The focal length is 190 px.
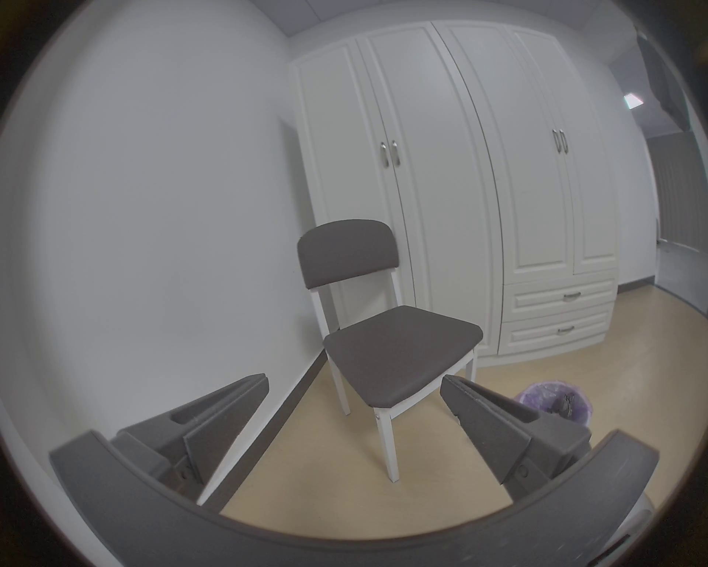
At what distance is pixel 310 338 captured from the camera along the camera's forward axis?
107.6 centimetres

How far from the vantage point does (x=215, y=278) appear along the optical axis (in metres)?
0.580

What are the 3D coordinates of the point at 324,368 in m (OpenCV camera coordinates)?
(-0.182, 0.531, 1.134)

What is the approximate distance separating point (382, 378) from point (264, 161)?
110.4 cm

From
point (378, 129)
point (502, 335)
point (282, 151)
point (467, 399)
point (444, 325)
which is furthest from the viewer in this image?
point (282, 151)

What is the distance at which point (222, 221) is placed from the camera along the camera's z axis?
2.026 ft

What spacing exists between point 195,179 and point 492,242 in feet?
3.794

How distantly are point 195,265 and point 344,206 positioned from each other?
2.053 ft

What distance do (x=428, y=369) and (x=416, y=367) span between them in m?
0.029

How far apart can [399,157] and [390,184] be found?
4.70 inches

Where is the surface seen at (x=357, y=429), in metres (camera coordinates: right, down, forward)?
(0.016, 0.603, 0.679)

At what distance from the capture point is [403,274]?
817mm

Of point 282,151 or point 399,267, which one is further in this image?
point 282,151

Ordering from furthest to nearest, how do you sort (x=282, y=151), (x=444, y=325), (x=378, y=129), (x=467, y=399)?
(x=282, y=151) > (x=378, y=129) > (x=444, y=325) > (x=467, y=399)

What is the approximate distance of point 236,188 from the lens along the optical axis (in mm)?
681

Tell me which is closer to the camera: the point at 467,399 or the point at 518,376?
the point at 467,399

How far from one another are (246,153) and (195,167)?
0.315 m

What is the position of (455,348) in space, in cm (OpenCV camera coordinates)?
(25.4, 15.8, 42.7)

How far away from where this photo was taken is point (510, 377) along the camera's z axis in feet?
2.296

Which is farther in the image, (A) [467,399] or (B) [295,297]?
(B) [295,297]

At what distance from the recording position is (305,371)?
0.982 meters

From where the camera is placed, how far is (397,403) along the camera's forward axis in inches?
12.97

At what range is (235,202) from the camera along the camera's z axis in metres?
0.676
